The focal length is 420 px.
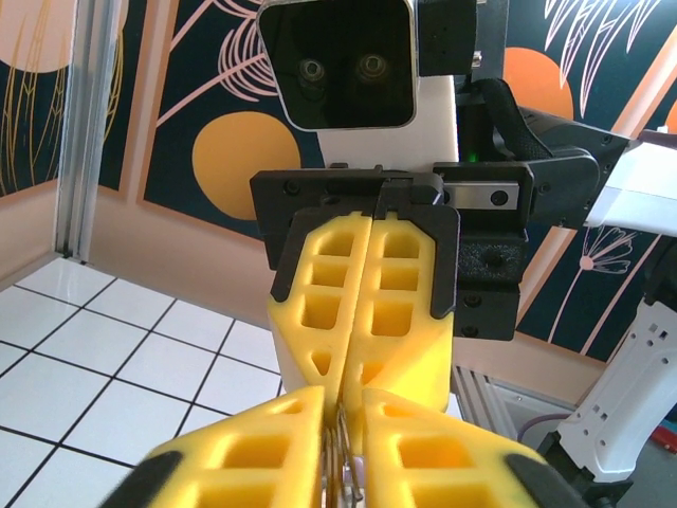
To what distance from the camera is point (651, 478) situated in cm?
69.5

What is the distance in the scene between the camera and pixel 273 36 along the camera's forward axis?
0.377ft

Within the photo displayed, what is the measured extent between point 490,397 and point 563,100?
0.509 metres

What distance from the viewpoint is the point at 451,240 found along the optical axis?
119mm

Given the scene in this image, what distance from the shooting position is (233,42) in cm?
60.3

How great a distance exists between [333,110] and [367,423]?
9.4cm

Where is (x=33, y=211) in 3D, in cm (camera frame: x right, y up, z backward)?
(-45.7, 6.8, -62.4)

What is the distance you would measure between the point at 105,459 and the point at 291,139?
484mm

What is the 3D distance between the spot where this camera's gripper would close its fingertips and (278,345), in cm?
3.0

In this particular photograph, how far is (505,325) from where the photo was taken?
0.163 metres

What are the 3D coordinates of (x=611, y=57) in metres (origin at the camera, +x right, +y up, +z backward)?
(0.392, 0.283, -0.589)

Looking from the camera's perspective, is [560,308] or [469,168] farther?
[560,308]

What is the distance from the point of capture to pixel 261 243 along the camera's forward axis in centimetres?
72.9

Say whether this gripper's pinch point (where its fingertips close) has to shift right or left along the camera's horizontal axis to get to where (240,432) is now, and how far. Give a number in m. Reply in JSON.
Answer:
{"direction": "left", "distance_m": 0.018}

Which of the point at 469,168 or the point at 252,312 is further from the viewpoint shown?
the point at 252,312

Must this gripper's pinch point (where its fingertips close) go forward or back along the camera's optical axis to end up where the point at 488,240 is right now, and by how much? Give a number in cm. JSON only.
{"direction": "forward", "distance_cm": 5.8}

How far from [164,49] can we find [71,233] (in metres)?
0.347

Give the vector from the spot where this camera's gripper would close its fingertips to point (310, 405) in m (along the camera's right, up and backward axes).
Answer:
(-0.006, 0.005, 0.013)

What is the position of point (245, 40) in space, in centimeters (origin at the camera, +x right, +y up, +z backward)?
(-13.1, 31.2, -60.1)

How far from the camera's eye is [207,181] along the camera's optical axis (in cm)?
68.8

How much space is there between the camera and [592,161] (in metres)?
0.214

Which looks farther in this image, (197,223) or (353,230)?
(197,223)

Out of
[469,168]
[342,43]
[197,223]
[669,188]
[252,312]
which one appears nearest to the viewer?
[342,43]

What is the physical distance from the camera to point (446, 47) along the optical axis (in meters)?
0.117

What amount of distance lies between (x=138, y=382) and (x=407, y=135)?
0.492m

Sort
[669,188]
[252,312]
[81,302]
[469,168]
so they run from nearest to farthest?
[469,168] < [669,188] < [81,302] < [252,312]

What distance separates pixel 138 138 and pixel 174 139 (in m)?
0.058
